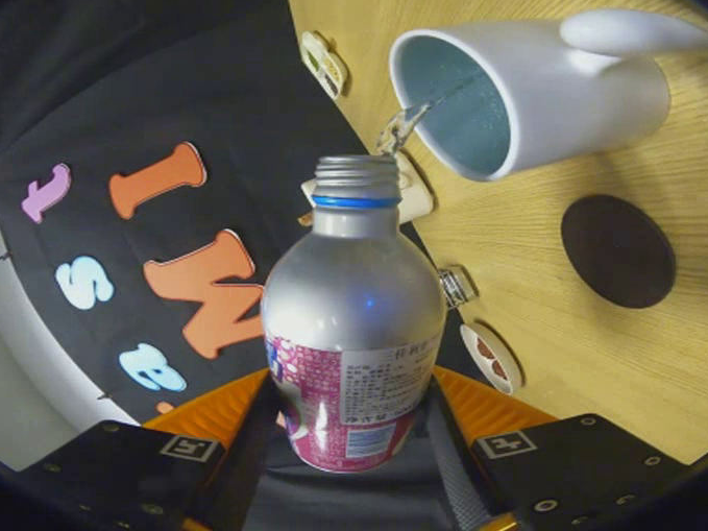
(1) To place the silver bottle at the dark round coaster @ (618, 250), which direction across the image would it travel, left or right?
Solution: right
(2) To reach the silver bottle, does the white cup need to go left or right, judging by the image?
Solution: left
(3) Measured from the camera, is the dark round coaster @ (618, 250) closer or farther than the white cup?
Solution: farther
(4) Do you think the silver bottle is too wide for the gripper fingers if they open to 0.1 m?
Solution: no
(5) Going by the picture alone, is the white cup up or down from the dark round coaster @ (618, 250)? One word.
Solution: up
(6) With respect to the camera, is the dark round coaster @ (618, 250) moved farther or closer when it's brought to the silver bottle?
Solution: closer
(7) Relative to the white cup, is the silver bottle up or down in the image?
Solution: down
